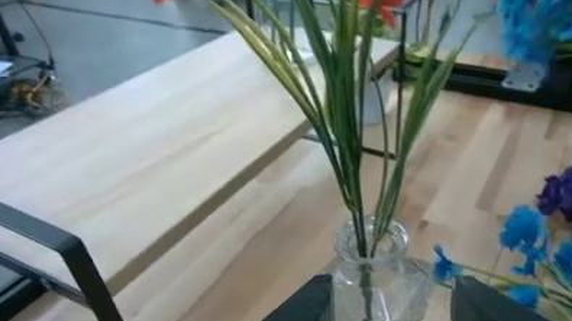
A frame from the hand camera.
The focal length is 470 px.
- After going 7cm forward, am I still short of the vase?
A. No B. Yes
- B
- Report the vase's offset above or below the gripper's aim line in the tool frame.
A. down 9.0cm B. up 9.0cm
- A
